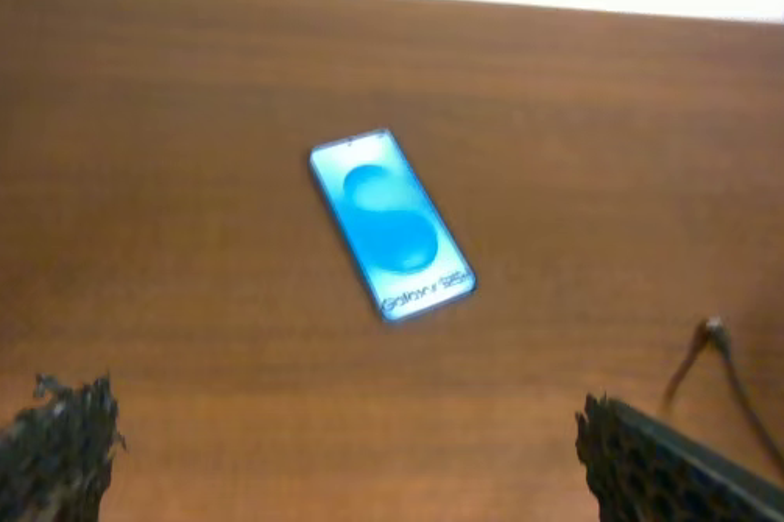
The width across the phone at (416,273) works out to 7.5 cm.
